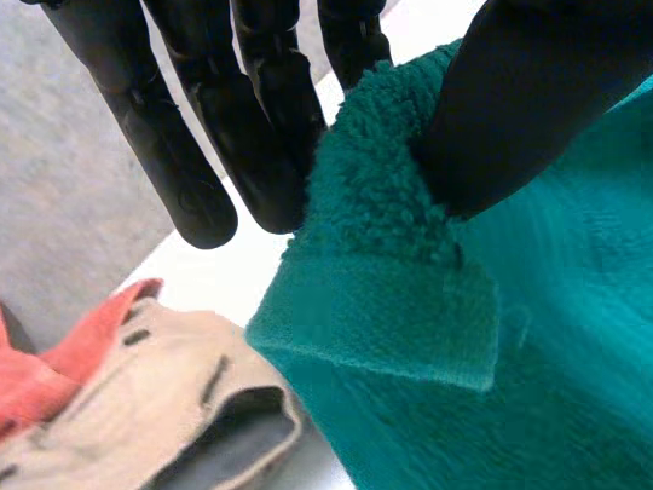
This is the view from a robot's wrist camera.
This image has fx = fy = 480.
<question>How far off is pixel (221, 364) from whoever took this picture? Tell me briefly.</question>
<answer>Depth: 22.3 cm.</answer>
<question>How far off is pixel (267, 442) from whoever took this picture? Tell me briefly.</question>
<answer>Depth: 18.5 cm.</answer>
<question>How far off is pixel (152, 207) from whoever took this picture? Tell me briefly.</question>
<answer>Depth: 63.5 cm.</answer>
<question>How far off is pixel (334, 463) from whoever took this picture? Tell me briefly.</question>
<answer>Depth: 21.6 cm.</answer>
<question>How far off is pixel (105, 245) from whoever took this picture? Tell me briefly.</question>
<answer>Depth: 62.0 cm.</answer>
<question>How far off is pixel (71, 211) from whoever took this picture? Tell me briefly.</question>
<answer>Depth: 59.3 cm.</answer>
<question>Could you estimate how far pixel (134, 404) is from the camera? Answer in a sentence.</question>
<answer>The depth is 24.1 cm.</answer>
